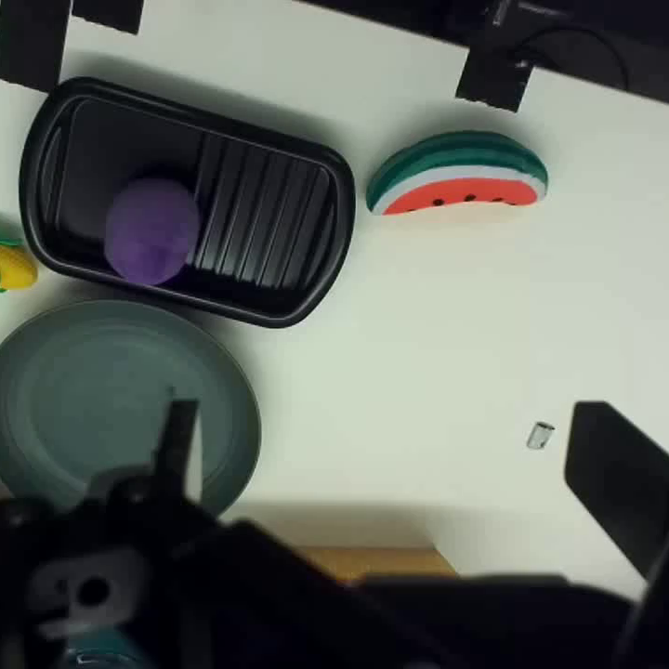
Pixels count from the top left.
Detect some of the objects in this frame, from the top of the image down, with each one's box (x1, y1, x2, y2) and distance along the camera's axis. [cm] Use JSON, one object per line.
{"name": "black rectangular tray", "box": [20, 78, 356, 328], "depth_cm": 54.0}
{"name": "watermelon slice toy", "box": [366, 131, 548, 216], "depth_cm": 47.9}
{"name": "purple ball", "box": [104, 178, 200, 285], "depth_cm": 49.9}

